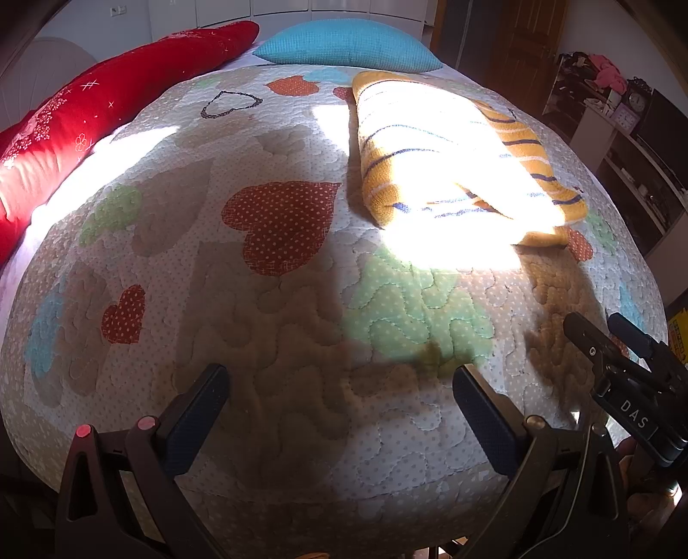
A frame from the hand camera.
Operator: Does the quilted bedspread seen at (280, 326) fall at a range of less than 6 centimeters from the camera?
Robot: No.
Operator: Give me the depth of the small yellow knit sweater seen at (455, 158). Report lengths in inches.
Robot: About 5.9 inches.
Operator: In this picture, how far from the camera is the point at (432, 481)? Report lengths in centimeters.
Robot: About 9.8 centimeters.
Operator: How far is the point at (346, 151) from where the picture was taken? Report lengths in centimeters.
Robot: About 23.1 centimeters.
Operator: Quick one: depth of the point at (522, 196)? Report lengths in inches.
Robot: About 6.1 inches.
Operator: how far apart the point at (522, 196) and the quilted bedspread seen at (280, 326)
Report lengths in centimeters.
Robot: About 19.1 centimeters.
